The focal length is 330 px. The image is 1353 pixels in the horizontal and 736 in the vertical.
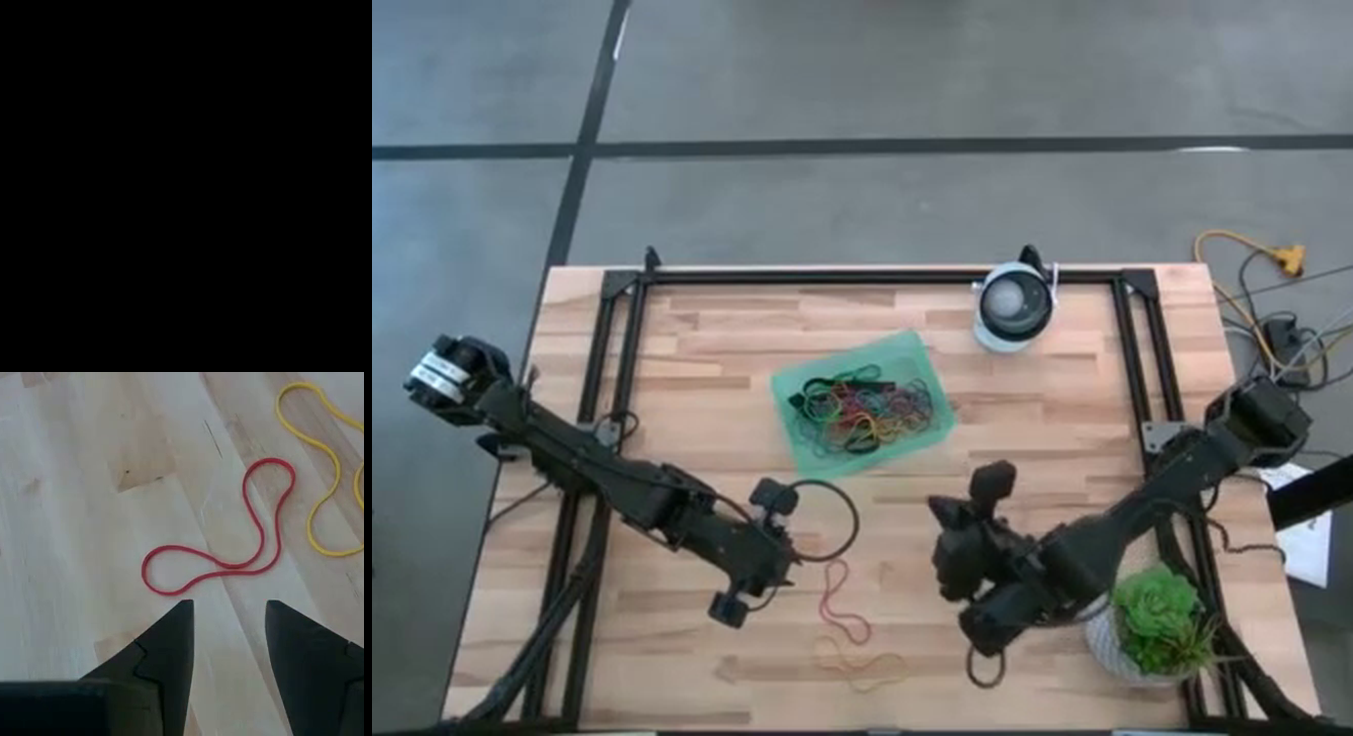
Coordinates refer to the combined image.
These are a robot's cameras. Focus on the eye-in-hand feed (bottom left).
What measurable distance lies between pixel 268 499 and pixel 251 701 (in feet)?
0.413

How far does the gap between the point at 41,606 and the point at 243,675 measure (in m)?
0.131

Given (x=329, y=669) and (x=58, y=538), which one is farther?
(x=58, y=538)

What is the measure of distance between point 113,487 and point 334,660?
198 mm

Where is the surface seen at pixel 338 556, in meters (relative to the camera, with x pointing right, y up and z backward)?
(0.098, -0.002, -0.199)

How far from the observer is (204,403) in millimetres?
248

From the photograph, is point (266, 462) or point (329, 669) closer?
point (329, 669)

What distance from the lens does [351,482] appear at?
214mm

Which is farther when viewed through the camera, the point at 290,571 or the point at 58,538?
the point at 58,538

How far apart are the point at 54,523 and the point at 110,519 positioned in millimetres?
40

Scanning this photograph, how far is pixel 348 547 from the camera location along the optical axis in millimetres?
200

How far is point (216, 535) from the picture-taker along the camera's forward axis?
0.698 ft

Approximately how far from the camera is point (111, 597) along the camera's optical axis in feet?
0.682

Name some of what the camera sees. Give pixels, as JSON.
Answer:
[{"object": "red rubber band", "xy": [231, 566]}, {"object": "yellow rubber band", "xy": [338, 472]}]

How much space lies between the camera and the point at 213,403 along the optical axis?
24.7cm

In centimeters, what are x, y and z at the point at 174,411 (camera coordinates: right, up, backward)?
(-0.5, 10.8, -24.9)

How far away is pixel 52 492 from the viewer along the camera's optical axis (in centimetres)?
23.7

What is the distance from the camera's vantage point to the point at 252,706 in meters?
0.178
